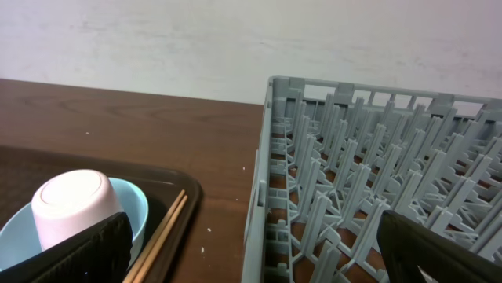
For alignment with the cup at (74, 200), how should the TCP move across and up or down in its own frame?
left by 5.6 inches, down by 2.3 inches
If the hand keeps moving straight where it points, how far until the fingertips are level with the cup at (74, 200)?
3.6 inches
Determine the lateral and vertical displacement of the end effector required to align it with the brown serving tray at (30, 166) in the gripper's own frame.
left by 12.5 inches, down by 4.5 inches
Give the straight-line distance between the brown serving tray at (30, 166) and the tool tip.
16.4 inches
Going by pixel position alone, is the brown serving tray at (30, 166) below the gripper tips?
no
